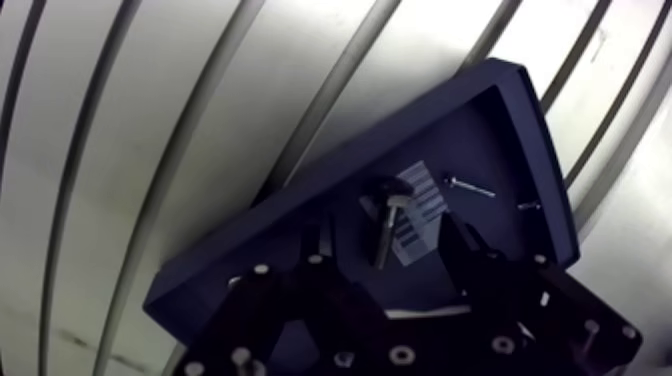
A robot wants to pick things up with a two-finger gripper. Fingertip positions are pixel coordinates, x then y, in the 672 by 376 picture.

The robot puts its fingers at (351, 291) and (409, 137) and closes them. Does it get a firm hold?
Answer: No

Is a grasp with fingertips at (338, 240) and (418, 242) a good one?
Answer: Yes

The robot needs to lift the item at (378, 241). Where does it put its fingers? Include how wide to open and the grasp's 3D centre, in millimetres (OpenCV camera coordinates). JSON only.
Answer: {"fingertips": [[348, 217], [415, 228]], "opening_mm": 35, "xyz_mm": [30, 15, 185]}

